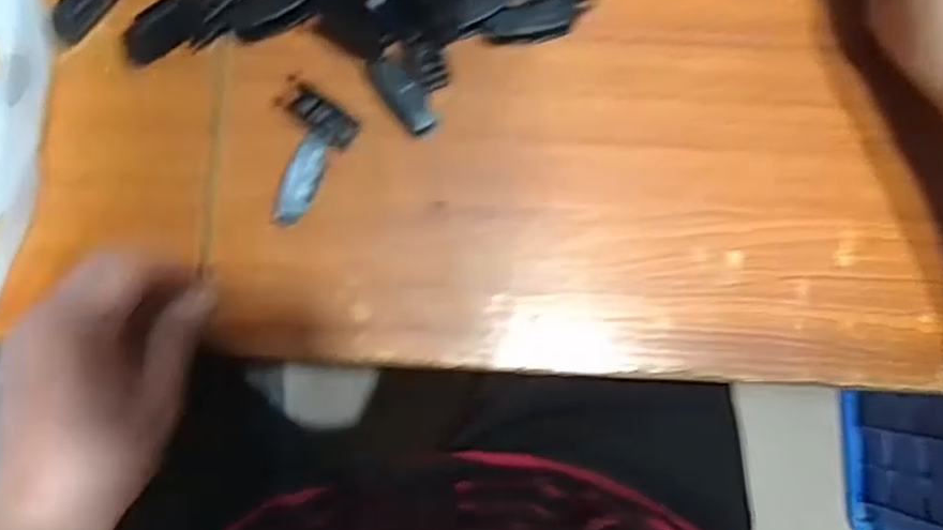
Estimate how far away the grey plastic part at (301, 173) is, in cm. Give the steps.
Edge pixels: (320, 137), (281, 226)
True size: about 5.1 cm
Apparent size = sqrt((320 - 281)^2 + (226 - 137)^2) = 97 px
Focal length: about 710 px
Depth = focal length * true size / apparent size = 710 * 5.1 / 97 = 37.3 cm
